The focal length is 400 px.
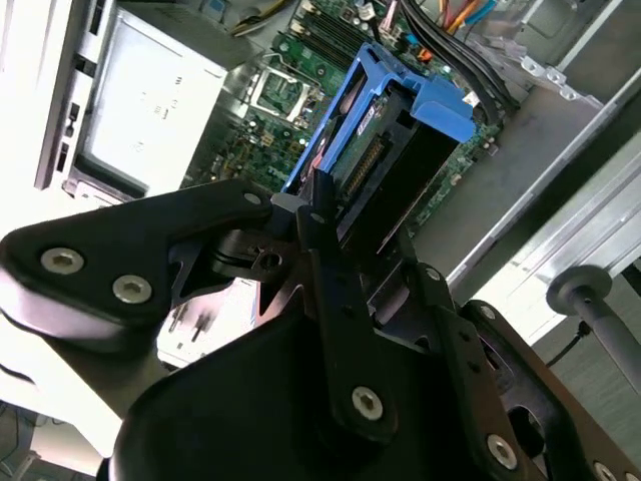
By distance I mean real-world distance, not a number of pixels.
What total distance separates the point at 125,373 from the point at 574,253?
575mm

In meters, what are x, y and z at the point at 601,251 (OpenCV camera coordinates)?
(0.365, 0.017, 0.507)

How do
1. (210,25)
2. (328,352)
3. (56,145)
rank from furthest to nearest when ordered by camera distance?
(210,25) > (56,145) > (328,352)

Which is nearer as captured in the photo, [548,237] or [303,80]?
[303,80]

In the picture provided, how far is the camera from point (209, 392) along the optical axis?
0.202 feet

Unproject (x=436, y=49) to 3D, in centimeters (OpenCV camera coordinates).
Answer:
(9.8, -15.7, 32.9)

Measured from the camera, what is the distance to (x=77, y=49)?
0.861 feet

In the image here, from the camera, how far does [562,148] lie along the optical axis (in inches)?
12.49

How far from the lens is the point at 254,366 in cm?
7.0

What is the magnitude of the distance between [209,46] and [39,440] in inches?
100.66

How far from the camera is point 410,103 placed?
128mm

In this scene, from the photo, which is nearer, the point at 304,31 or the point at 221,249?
the point at 221,249

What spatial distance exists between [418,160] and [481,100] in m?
0.26

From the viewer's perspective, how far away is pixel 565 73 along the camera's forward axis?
266 millimetres

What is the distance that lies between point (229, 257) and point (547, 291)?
1.826ft

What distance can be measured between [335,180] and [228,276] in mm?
60

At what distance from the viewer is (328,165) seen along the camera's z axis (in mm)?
160

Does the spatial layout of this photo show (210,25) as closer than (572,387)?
Yes

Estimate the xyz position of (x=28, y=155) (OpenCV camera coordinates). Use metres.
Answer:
(-0.224, -0.063, 0.302)

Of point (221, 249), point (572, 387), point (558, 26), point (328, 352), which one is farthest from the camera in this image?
point (572, 387)

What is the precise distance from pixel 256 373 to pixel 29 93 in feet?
1.03

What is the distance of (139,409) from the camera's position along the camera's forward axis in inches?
2.20

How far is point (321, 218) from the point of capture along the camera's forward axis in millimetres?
117
